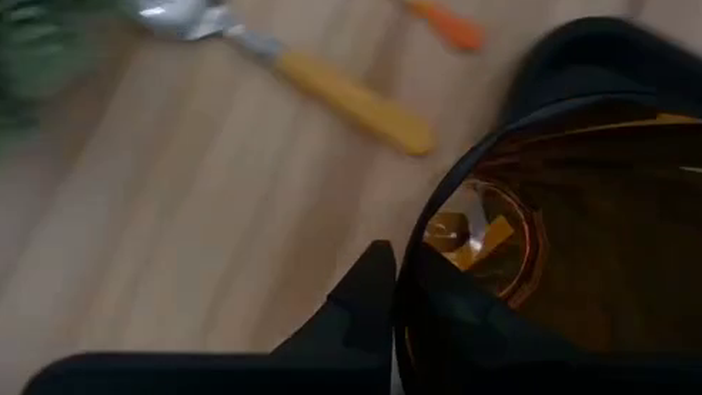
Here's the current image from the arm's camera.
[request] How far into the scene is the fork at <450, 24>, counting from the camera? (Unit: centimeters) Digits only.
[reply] 26.6
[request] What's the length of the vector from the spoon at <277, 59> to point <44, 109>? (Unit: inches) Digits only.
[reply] 4.6
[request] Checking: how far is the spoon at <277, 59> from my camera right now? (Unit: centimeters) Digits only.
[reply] 24.7
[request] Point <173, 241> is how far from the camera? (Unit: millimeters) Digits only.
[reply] 231
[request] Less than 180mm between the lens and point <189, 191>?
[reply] no
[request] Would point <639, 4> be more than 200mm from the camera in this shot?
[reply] yes
